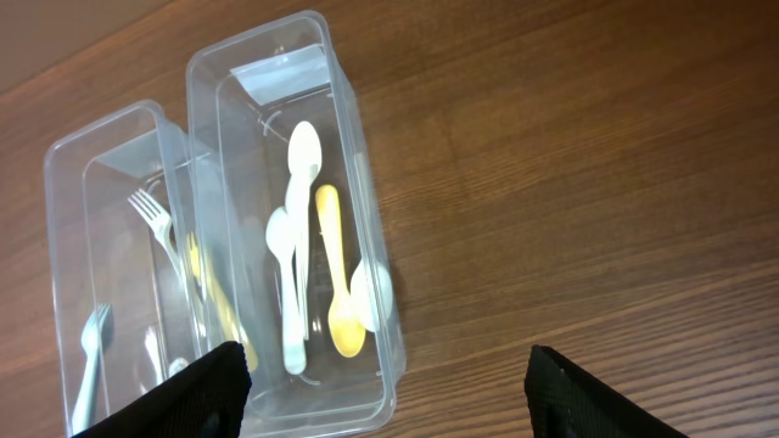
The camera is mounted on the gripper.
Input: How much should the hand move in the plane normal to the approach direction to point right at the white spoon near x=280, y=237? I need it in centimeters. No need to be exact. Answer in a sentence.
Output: The gripper should go 11 cm to the left and 11 cm down.
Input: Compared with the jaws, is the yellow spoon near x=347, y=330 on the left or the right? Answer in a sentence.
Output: With respect to the fingers, the yellow spoon near x=347, y=330 is located on the left.
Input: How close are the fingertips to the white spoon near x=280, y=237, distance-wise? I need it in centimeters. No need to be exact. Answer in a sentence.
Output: Measured at the fingertips, my distance to the white spoon near x=280, y=237 is 31 cm.
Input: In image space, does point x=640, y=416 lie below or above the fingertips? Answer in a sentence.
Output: Point x=640, y=416 appears below the fingertips in the image.
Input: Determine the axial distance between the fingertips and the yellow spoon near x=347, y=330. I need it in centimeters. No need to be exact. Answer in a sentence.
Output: Looking down the gripper's axis, the fingertips are behind the yellow spoon near x=347, y=330 by 20 cm.
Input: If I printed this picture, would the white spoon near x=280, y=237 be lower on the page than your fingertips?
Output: No.
